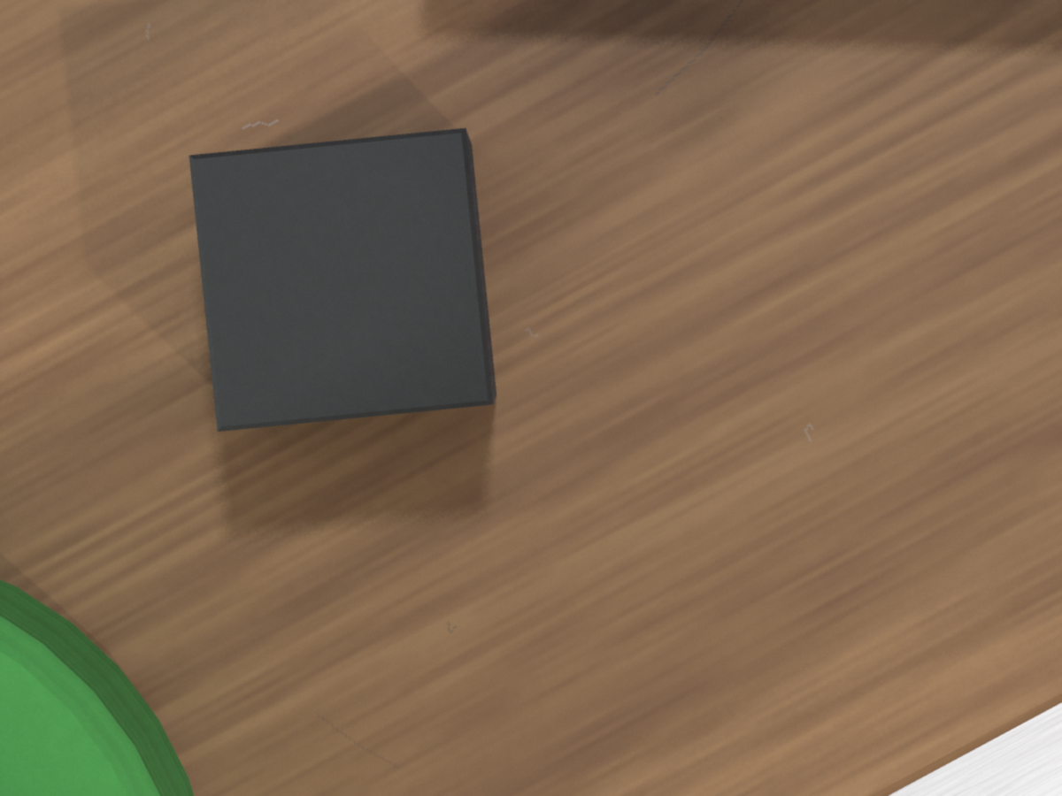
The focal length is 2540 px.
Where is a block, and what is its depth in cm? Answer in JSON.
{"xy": [343, 279], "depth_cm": 40.0}
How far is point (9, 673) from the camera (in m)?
0.41
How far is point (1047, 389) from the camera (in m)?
0.44
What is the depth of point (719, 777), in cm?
44.7
